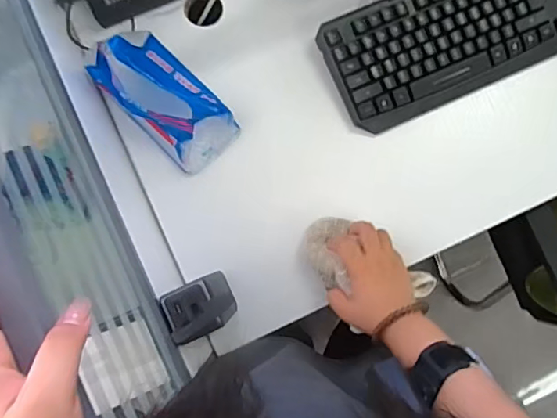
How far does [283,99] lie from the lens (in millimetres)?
633

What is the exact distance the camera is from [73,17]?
65.4 centimetres

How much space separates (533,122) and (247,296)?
1.425ft

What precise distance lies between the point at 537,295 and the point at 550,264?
15.0cm

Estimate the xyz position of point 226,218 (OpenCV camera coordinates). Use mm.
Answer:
(-64, 12, 630)

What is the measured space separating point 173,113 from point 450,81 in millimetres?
348

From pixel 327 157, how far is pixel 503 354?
1.084 metres

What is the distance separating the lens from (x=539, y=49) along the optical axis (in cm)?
61.0

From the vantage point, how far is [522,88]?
2.028 ft

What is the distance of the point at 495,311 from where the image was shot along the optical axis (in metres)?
1.390

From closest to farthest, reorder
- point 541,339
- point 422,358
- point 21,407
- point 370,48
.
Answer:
point 21,407, point 422,358, point 370,48, point 541,339

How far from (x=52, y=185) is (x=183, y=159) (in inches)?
5.64

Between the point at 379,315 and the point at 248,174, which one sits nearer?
the point at 379,315

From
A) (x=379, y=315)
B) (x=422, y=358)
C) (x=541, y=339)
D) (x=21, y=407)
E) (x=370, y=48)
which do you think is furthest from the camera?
(x=541, y=339)

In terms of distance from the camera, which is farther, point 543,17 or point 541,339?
point 541,339

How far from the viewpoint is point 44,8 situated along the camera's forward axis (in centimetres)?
61.6

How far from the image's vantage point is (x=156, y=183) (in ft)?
2.076

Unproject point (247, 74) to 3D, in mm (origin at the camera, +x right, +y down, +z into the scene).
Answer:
(-38, -174, 636)

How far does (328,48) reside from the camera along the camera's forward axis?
60.4cm

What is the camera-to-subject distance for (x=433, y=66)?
1.982 feet

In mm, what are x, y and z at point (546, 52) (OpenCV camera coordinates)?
(354, -207, 613)

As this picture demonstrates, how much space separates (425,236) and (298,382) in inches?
10.87

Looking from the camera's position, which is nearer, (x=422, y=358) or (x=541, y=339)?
(x=422, y=358)
